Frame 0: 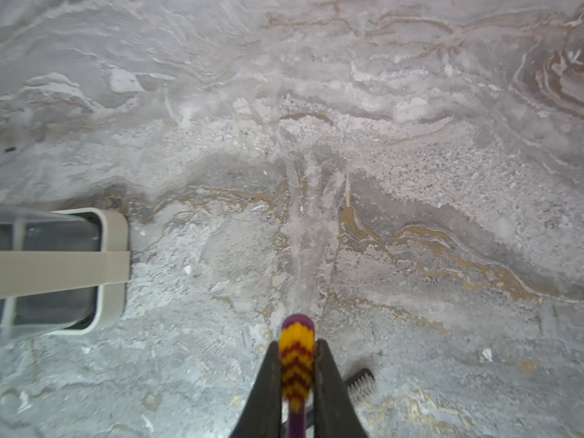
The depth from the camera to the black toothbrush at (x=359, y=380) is 0.151 metres.
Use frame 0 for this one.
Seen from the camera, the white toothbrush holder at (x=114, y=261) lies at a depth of 0.179 metres.
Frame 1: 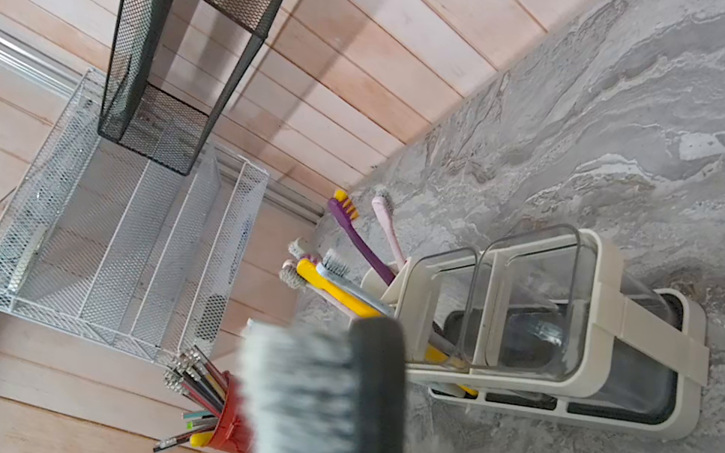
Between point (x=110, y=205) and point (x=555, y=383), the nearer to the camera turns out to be point (x=555, y=383).
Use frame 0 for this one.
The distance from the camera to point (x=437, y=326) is 0.149 metres.
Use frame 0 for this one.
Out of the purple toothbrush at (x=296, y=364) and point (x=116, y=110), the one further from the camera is point (x=116, y=110).
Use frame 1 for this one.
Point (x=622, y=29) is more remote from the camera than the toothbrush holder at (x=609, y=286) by 0.211 metres.
